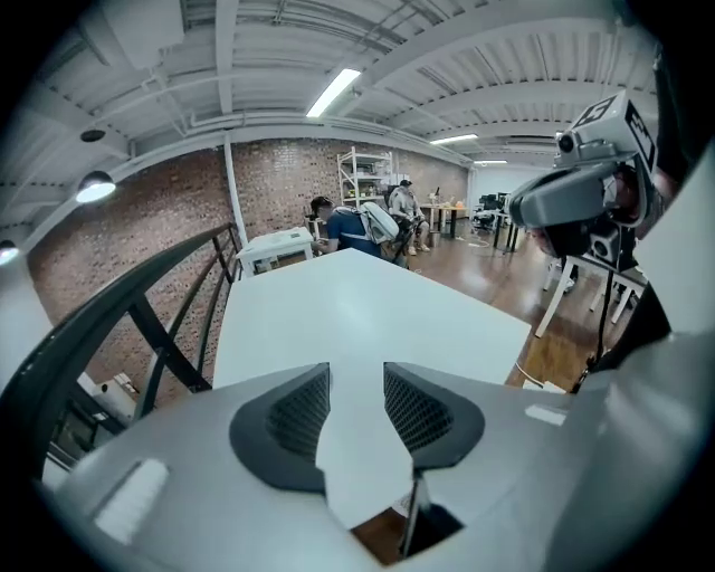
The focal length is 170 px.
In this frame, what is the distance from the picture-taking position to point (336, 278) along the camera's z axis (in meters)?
0.591

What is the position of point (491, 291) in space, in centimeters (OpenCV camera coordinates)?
(164.8, 8.4, 179.1)

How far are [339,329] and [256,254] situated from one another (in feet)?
3.593

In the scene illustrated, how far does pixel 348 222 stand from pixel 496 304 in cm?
179.6

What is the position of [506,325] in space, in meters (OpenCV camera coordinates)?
(0.327, 0.092, 0.297)

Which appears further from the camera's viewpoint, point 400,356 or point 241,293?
point 241,293

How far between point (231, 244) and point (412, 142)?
5.075m

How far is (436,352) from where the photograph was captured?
281mm

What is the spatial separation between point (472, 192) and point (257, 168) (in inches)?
264.21

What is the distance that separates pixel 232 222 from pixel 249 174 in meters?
0.887

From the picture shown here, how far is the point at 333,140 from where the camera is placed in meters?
2.872

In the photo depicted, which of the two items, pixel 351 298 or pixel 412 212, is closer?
pixel 351 298

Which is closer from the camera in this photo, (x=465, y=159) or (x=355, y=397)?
(x=355, y=397)

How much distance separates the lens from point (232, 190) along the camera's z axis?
2140 mm

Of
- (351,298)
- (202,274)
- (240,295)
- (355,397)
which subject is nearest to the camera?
(355,397)

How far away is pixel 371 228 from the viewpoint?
1367 millimetres

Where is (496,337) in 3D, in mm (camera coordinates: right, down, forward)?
(279, 109, 277)

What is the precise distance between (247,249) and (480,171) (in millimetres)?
7312

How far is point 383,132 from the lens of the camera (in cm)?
315.0

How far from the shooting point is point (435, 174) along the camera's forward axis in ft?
15.774

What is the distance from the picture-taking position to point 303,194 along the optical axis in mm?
2988

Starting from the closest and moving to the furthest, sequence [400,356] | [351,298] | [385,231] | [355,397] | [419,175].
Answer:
[355,397] < [400,356] < [351,298] < [385,231] < [419,175]

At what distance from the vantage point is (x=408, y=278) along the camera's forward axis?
53.1 cm
